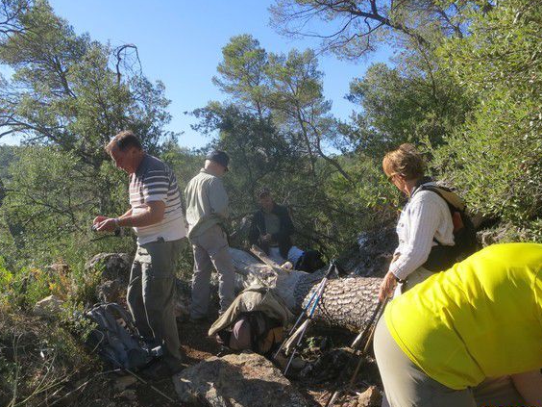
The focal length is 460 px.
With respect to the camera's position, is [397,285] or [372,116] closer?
[397,285]

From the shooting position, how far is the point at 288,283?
5.27 metres

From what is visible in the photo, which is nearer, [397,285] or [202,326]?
[397,285]

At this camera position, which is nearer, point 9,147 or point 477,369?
point 477,369

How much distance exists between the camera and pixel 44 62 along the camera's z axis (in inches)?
389

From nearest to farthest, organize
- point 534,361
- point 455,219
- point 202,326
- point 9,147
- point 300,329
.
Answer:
point 534,361 → point 455,219 → point 300,329 → point 202,326 → point 9,147

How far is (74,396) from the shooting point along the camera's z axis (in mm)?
2888

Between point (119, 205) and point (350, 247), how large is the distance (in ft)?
11.9

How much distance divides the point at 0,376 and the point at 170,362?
1168 mm

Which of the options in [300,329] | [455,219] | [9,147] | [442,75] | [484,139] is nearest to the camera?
[455,219]

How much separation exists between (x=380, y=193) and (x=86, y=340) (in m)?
4.23

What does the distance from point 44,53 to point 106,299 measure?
7.53 m

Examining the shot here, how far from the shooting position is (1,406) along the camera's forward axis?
2.51 metres

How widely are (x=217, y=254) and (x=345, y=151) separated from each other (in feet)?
18.2

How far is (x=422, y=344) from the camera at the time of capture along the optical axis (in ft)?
5.04

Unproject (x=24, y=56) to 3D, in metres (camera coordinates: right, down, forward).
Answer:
(-5.62, -3.35, 10.40)

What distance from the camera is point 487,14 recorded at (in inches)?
116

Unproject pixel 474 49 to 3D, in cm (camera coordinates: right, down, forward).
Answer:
(127, -96, 291)

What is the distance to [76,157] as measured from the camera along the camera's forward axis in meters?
7.17

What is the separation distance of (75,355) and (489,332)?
2.72 meters

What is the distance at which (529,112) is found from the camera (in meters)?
2.69

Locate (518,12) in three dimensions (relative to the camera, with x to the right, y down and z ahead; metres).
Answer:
(1.45, -1.11, 2.73)

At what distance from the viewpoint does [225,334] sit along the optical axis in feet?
13.1
